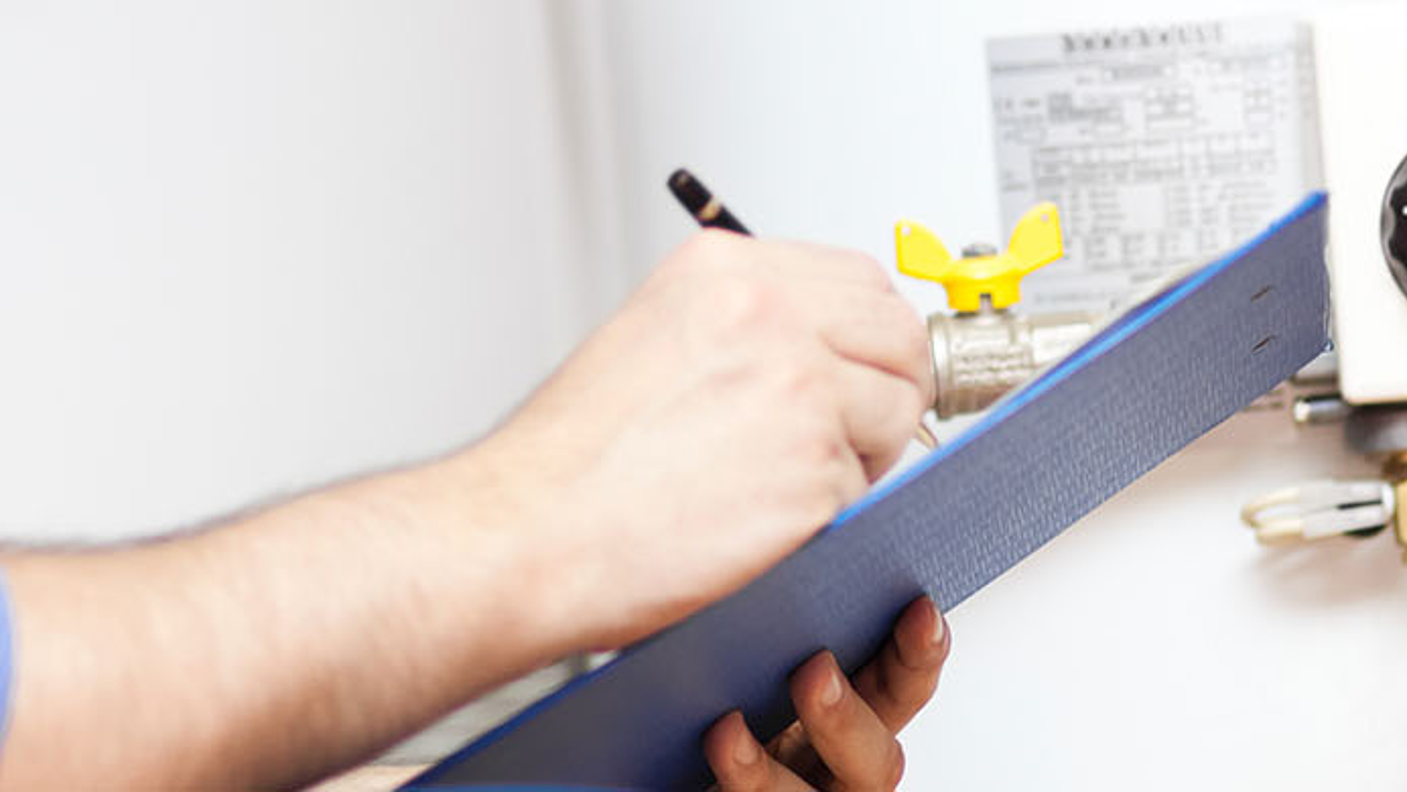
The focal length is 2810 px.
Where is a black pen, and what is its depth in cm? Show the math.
Position in the image: (729, 224)
Opposite edges: (675, 169), (941, 445)
Apparent size = √((941 − 675)² + (445 − 169)²) = 383 px
Actual size ≈ 10.0 cm
Distance from the camera = focal length × actual size ÷ apparent size = 2810 × 10.0 ÷ 383 = 73.4 cm
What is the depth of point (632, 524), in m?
0.547
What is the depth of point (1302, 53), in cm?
100.5
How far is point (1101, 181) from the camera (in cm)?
102.8
